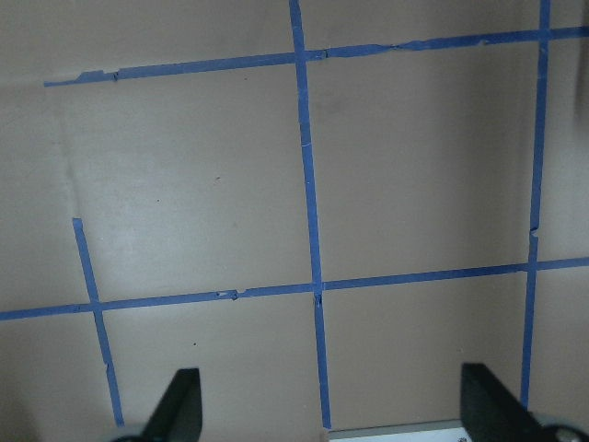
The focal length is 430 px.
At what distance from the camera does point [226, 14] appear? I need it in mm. About 402 mm
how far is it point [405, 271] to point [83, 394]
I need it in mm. About 402 mm
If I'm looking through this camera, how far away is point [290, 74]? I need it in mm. About 417 mm
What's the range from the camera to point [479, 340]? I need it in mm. About 496 mm
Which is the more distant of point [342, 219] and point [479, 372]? Point [342, 219]
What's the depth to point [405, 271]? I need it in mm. About 472 mm
